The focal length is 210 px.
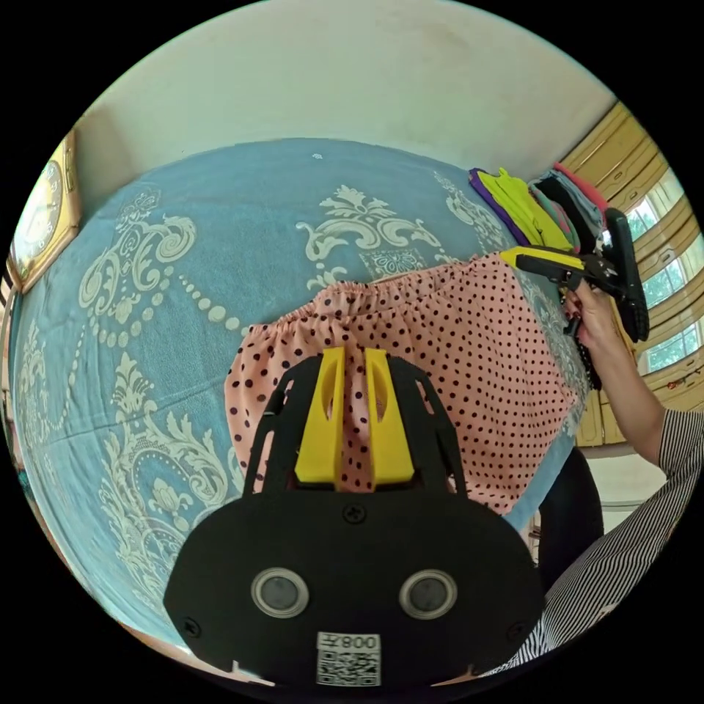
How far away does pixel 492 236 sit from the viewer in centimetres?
45.3

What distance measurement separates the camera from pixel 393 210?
1.133 ft

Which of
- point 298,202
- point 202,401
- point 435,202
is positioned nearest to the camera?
point 202,401

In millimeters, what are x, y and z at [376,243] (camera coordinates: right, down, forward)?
(37, -188, 305)

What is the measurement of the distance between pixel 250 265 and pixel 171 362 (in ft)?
0.52

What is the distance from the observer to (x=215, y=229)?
9.21 inches

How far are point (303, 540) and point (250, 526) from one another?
16 millimetres

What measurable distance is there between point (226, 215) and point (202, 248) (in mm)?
75

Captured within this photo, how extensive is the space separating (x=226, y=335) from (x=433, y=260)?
0.35 meters

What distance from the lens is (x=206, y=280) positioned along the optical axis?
21.5 centimetres

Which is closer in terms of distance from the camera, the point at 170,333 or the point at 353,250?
the point at 170,333

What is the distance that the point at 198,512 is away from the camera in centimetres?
14.7

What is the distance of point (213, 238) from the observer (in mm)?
230

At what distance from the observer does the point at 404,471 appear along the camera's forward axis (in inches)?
2.46

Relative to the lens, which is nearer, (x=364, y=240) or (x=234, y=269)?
(x=234, y=269)

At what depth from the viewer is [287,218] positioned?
27.1cm

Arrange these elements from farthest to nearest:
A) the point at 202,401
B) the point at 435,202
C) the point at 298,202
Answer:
1. the point at 435,202
2. the point at 298,202
3. the point at 202,401

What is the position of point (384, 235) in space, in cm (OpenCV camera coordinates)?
(5.3, -21.0, 31.6)

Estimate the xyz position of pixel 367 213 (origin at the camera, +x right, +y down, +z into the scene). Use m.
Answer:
(0.025, -0.264, 0.321)

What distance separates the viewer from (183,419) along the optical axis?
173 mm

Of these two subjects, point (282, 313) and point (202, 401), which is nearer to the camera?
point (202, 401)

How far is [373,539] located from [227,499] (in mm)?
211
